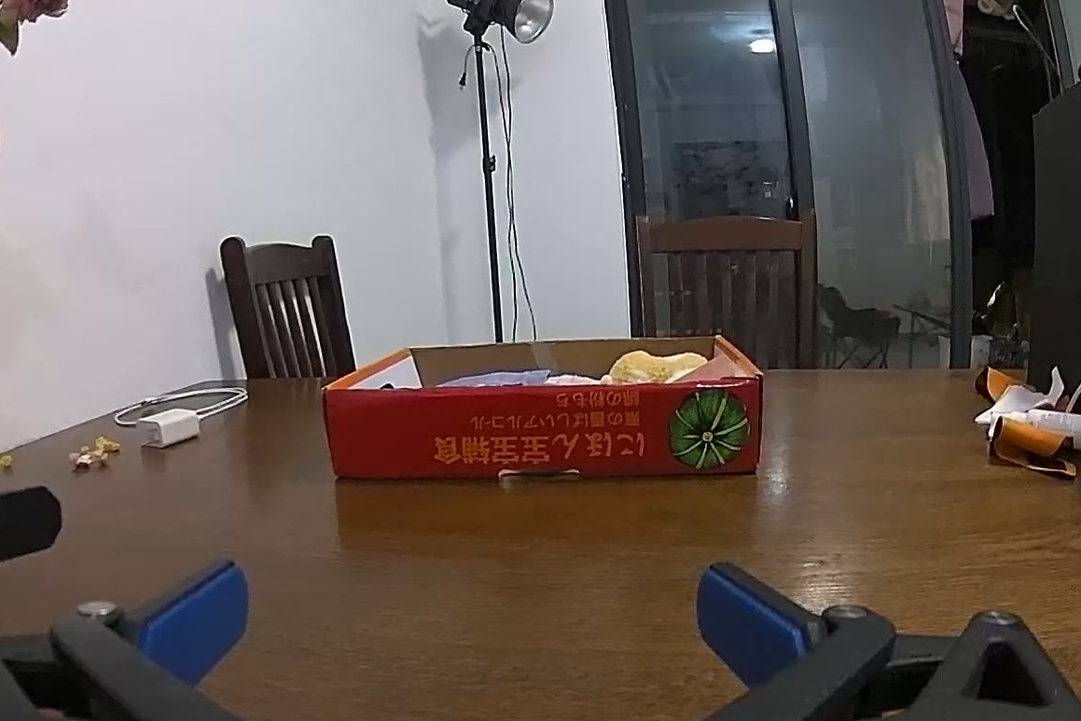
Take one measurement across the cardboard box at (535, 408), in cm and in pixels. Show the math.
True span ≈ 32.2 cm
Endpoints: (325, 412), (761, 404)
Apparent span = √((761 - 325)² + (412 - 404)²) = 436 px
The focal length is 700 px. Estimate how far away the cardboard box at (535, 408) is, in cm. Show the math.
Distance = focal length · true span / apparent span = 700 · 32.2 / 436 = 51.7 cm
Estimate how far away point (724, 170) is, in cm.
207.7
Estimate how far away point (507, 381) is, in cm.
67.1
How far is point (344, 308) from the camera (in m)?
1.621
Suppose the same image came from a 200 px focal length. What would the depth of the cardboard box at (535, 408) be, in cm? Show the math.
Distance = focal length · true span / apparent span = 200 · 32.2 / 436 = 14.8 cm
